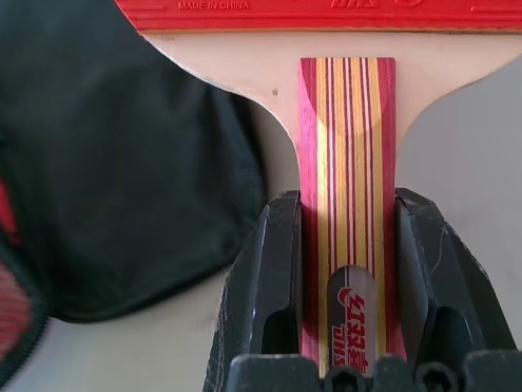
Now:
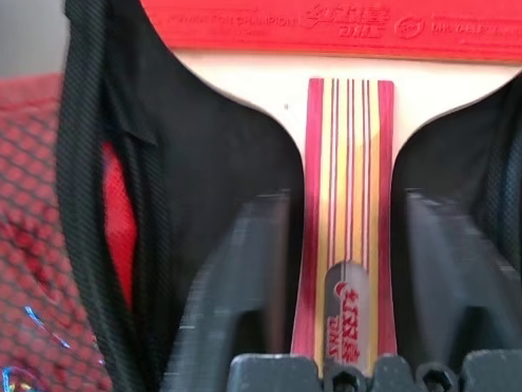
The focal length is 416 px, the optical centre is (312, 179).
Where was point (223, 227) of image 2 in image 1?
[62, 171]
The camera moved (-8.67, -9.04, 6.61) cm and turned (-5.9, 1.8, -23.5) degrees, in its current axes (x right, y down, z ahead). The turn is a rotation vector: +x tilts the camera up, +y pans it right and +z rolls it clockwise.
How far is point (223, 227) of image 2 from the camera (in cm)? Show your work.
Same point in image 1: (62, 171)
Lens distortion: small
With the camera's turn undone = (62, 171) rotated by (5.9, -1.8, 23.5) degrees = (73, 22)
Disparity in y = 22 − 227 = -205 px
Pixels from centre = 22 − 179 = -157 px
Depth = (focal length × move down − pixels from centre × move ahead) / disparity = (416 × (-9.04) − (-157) × 6.61) / (-205) = (-3760.64 − (-1037.77)) / (-205) = -2722.87 / (-205) = 13.3 cm
